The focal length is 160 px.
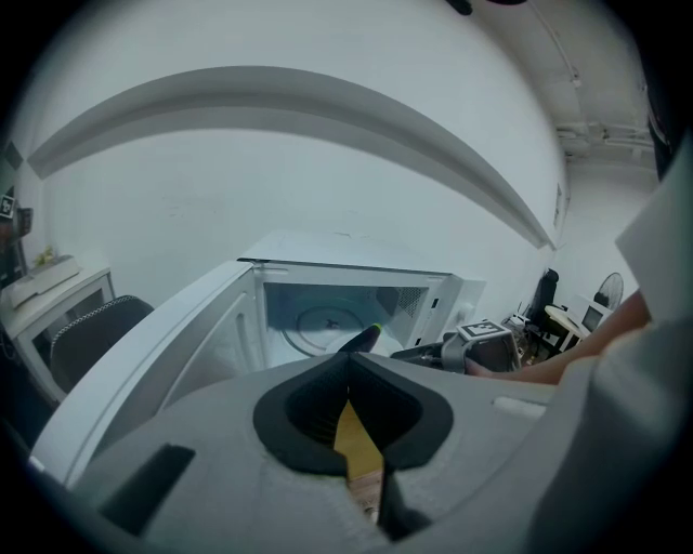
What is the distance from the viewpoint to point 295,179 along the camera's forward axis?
522 mm

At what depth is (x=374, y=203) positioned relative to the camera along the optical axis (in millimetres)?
638

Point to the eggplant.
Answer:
[363,339]

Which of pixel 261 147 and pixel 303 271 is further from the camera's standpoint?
pixel 261 147

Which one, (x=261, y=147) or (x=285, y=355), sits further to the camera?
(x=261, y=147)

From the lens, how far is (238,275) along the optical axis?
14.1cm

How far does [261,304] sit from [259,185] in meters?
0.50

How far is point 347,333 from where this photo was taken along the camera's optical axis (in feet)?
1.33

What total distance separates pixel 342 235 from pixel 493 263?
1258mm

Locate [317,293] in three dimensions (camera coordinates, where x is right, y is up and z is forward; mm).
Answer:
(-95, -59, 508)

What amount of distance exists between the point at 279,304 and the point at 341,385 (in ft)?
1.33

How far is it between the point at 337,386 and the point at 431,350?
0.608ft

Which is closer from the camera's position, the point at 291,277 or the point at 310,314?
the point at 291,277

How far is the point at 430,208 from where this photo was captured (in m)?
0.72

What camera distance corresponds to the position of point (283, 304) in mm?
455

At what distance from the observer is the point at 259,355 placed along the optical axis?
0.709ft

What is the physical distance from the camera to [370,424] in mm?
80

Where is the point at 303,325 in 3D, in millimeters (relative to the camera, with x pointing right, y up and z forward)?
(-113, -129, 403)
